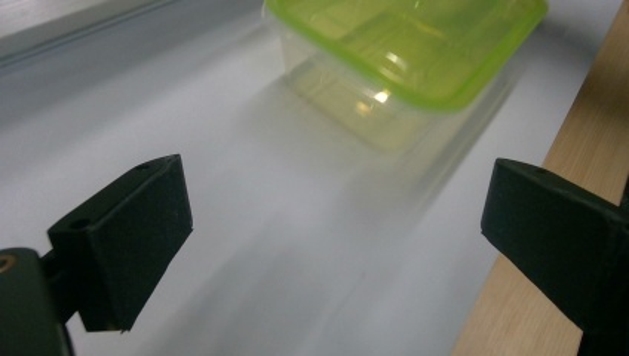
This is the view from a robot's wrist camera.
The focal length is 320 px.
What's the range from the camera to the container at (404, 51) (meters)? Answer: 0.226
Depth estimate for the spot at (472, 55), please. [meters] Answer: 0.232
What's the depth to the spot at (567, 68) (meters)? Answer: 0.250
Straight-line distance, the container at (404, 51) to the spot at (567, 68) (meters)? Answer: 0.137
Please report the distance between the lens and the spot at (149, 330). [meters] Answer: 0.116
For this image, determine the depth of the spot at (384, 132). [meters] Answer: 0.185
